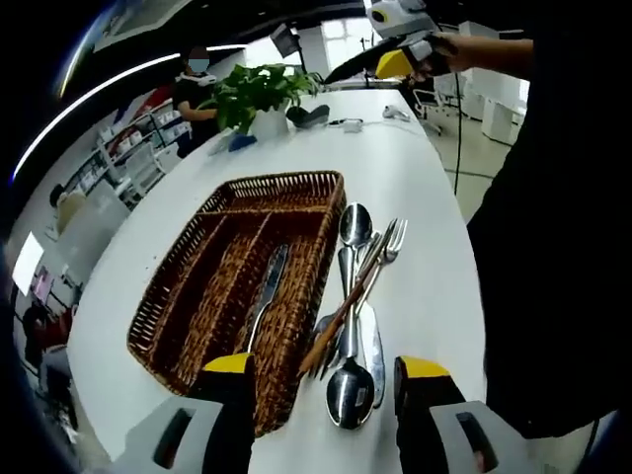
Depth of the spot at pixel (346, 408) from the viewer? (Unit: centimetres)
13.9 centimetres

More than 38 centimetres between the camera and the spot at pixel (275, 102)?
yes

Which has the lower depth value, the spot at pixel (397, 111) or the spot at pixel (369, 240)?
the spot at pixel (369, 240)

Estimate how far from the lens the spot at pixel (356, 355) is. (Unit: centimetres)
18.7 centimetres

What is the distance between the camera and the spot at pixel (303, 104)? (Unit: centimetres)
109.4 centimetres

Now find how far the spot at pixel (303, 104) is from the spot at pixel (275, 102). (Unit: centimetres)
77.0 centimetres

